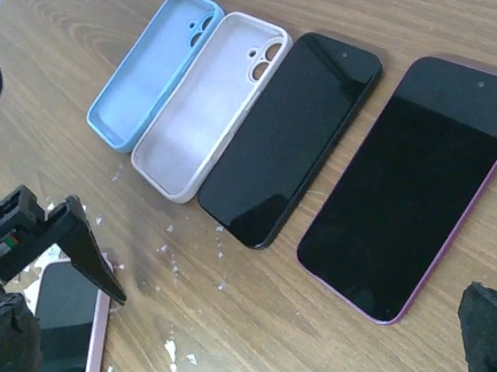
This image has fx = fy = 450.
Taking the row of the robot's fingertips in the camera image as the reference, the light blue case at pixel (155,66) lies above it.
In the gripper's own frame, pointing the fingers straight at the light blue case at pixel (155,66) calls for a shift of 0.083 metres to the left and 0.029 metres down.
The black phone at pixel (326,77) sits 0.227 metres from the gripper's fingertips.
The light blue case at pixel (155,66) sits 0.341 metres from the gripper's fingertips.
